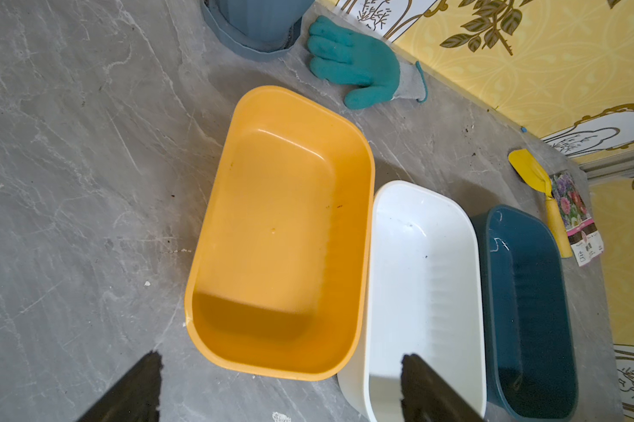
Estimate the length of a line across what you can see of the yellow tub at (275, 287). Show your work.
Physical span ~ 24.6 cm
Edge pixels: (258, 373), (321, 107)
Span in the image = sqrt((321 - 258)**2 + (373 - 107)**2) = 273 px
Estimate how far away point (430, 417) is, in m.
0.074
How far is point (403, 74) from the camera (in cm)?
46.6
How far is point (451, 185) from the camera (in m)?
0.463
